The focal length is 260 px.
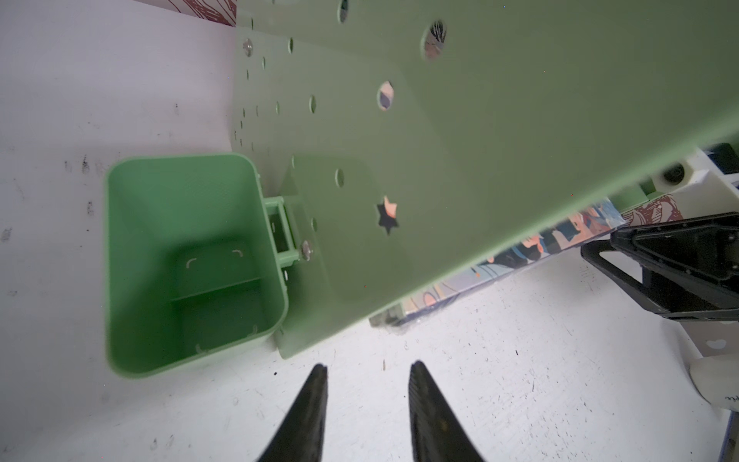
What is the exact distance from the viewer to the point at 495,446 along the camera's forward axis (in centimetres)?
24.2

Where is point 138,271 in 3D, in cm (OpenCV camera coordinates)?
(-10.9, 2.0, 12.3)

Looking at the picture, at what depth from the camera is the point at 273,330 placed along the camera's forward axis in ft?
0.362

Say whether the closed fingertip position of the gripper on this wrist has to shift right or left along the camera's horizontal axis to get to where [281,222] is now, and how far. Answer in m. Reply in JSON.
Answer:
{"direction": "left", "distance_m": 0.044}

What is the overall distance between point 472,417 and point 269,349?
197 mm

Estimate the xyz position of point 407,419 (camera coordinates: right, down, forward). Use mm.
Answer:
(33, 152, 219)

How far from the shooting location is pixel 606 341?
38.9 centimetres

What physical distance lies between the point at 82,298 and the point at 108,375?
50 mm

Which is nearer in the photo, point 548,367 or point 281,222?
point 281,222

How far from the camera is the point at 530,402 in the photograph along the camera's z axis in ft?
0.922

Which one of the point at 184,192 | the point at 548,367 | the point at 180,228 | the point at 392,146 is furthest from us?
the point at 548,367

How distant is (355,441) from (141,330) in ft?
0.538

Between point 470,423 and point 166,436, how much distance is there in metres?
0.238

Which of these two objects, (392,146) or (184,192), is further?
(184,192)

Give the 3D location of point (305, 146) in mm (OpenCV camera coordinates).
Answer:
(-25, -30, 106)

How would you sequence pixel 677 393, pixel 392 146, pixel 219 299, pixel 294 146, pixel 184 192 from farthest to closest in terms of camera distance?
1. pixel 677 393
2. pixel 219 299
3. pixel 184 192
4. pixel 294 146
5. pixel 392 146

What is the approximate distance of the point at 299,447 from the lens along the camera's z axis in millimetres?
60

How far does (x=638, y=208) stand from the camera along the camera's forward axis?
1.987ft

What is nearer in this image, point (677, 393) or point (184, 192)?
point (184, 192)

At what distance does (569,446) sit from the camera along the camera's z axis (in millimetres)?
278

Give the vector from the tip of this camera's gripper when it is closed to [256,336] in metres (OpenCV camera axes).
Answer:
(-0.045, -0.008, 0.013)

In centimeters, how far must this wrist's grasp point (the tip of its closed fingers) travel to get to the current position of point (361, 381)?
14.1

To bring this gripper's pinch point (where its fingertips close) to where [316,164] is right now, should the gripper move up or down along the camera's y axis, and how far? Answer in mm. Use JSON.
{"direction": "up", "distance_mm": 72}

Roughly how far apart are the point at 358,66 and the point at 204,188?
0.122m

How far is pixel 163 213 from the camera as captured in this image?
0.501ft

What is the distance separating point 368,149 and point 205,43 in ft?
1.182

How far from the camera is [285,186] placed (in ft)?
0.432
